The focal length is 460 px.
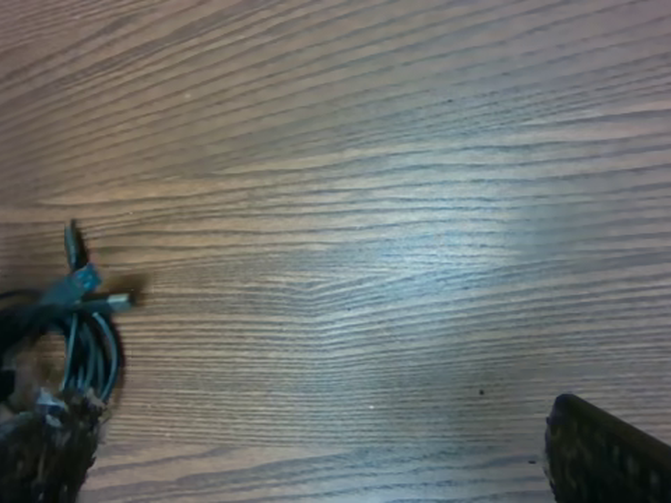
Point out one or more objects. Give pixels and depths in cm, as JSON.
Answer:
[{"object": "coil", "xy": [81, 329], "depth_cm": 28.5}]

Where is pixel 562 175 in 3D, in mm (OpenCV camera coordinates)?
(114, -38, 228)

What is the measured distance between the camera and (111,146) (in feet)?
0.99

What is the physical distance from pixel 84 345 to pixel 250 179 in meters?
0.15

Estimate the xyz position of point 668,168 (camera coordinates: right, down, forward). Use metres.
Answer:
(0.159, -0.040, 0.217)

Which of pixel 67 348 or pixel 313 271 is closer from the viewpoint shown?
pixel 313 271

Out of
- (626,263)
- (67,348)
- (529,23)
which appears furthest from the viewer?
(67,348)

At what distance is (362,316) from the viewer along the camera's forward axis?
0.25m

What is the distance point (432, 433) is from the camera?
234 mm

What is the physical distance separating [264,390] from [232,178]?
12.7 cm

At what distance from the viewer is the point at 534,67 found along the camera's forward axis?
0.24m

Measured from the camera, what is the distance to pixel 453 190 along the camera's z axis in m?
0.24

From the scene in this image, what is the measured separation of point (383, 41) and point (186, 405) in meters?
0.24

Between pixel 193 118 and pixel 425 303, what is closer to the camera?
pixel 425 303

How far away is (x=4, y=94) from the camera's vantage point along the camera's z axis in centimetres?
32.9

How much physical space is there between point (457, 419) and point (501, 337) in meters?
0.05

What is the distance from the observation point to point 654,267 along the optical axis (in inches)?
8.45

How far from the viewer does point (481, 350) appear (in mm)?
231
